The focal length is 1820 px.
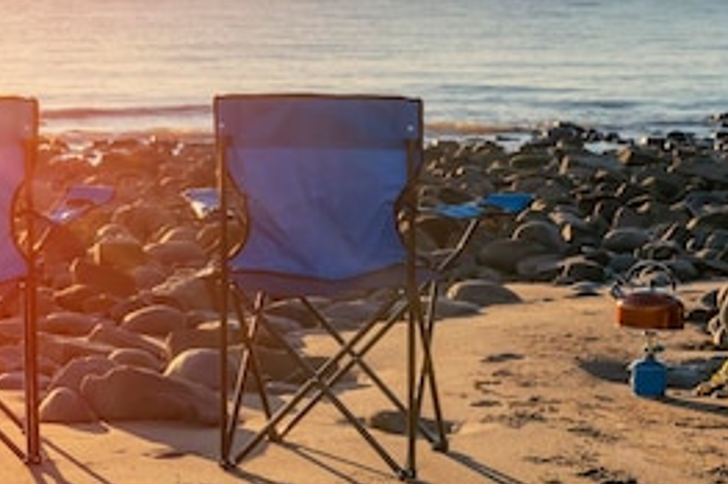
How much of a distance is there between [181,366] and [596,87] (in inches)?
1156

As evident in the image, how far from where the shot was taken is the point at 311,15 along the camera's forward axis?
74806 mm

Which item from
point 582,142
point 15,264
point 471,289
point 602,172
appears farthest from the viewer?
point 582,142

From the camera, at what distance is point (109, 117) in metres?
29.3

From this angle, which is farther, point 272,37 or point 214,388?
point 272,37

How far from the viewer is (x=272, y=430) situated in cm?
603

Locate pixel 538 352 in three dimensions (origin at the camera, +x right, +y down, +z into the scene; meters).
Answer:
(0.77, 0.49, 8.08)

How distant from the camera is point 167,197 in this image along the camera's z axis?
638 inches

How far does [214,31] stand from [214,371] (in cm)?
5279

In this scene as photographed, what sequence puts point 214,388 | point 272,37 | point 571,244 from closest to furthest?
point 214,388 < point 571,244 < point 272,37

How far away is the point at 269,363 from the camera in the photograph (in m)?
7.57

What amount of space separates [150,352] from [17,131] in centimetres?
217

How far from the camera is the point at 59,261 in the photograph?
11.7 meters

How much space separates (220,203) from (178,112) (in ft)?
79.5

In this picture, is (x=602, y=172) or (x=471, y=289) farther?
(x=602, y=172)

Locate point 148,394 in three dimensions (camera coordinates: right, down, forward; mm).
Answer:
(-800, 564, 6715)

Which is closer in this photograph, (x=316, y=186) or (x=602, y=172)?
(x=316, y=186)

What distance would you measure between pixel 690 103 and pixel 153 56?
16724 mm

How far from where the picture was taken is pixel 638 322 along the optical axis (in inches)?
334

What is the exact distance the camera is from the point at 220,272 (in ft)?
19.9

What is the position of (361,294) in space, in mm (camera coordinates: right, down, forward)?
(-10, 180, 6223)

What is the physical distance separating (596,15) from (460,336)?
69.9 meters

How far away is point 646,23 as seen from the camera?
6848 centimetres
